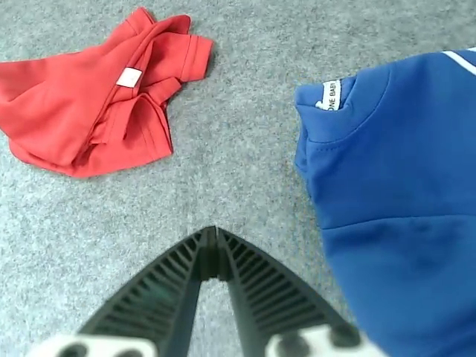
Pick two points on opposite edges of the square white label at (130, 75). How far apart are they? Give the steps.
True size ≈ 1.5 cm
Endpoints: (125, 86), (134, 68)
Size in pixels = √((134 − 125)² + (86 − 68)²) = 20 px
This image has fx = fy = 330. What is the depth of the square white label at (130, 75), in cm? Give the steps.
Depth = focal length × true size / size in pixels = 330 × 1.5 / 20 = 24.8 cm
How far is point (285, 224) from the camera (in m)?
0.23
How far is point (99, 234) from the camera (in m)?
0.27
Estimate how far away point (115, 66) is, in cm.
24.8
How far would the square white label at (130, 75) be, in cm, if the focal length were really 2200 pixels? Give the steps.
Depth = focal length × true size / size in pixels = 2200 × 1.5 / 20 = 165.0 cm
